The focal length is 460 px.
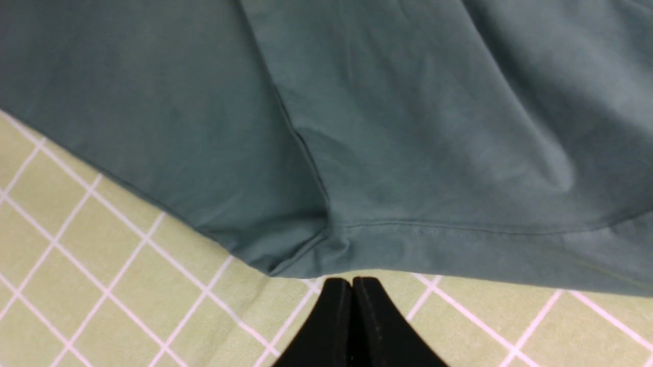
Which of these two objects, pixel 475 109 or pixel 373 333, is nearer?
pixel 373 333

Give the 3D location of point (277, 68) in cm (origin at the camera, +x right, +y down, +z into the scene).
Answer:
(-3.3, -6.9, 25.9)

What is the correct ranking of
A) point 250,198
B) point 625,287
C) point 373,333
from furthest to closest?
1. point 250,198
2. point 625,287
3. point 373,333

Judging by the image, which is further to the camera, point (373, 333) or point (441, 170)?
point (441, 170)

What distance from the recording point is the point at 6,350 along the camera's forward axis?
0.962 feet

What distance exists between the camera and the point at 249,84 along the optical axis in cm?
26.6

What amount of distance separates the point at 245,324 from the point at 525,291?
0.490 ft

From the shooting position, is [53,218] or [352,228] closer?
[352,228]

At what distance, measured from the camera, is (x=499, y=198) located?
8.83 inches

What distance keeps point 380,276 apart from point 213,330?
0.331 ft

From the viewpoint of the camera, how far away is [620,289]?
8.35 inches

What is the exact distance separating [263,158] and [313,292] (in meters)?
0.079

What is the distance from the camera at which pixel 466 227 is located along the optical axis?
226mm

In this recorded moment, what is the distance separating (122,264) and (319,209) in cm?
13.1

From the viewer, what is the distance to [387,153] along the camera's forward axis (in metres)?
0.237

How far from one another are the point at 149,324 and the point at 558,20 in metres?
0.274

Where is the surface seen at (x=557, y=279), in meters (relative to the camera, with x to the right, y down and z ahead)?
(0.103, 0.041, 0.217)

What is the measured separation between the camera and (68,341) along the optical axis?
284mm

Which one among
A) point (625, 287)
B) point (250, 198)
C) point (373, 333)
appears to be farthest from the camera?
point (250, 198)

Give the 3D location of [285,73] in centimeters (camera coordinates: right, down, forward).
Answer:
(-2.8, -6.6, 25.7)

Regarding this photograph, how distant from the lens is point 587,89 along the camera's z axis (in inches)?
8.65

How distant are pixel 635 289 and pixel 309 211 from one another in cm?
15.8

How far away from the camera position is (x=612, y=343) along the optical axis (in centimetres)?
21.7
